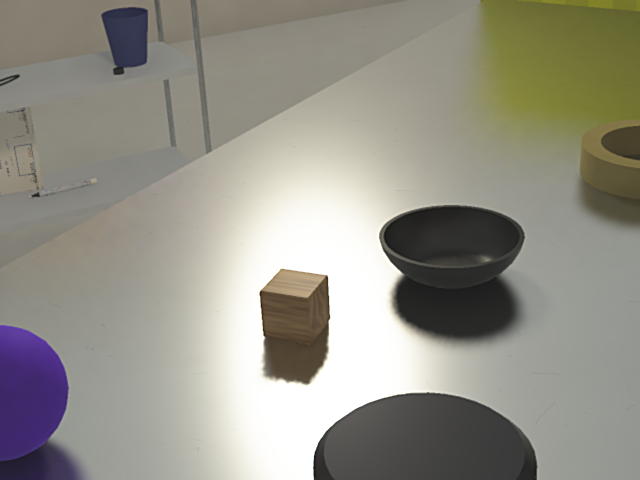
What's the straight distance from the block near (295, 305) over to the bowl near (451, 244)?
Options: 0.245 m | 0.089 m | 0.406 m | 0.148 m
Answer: 0.148 m
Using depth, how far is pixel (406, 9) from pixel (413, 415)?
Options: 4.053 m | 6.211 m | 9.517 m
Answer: 4.053 m
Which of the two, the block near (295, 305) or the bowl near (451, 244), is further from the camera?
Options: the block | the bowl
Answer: the bowl
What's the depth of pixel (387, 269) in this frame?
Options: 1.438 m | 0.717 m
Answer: 0.717 m
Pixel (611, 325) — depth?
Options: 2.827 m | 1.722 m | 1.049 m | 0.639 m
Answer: 0.639 m
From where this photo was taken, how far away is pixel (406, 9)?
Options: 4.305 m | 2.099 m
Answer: 4.305 m
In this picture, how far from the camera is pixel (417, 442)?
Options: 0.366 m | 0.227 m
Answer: 0.366 m
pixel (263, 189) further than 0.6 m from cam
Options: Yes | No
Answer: Yes
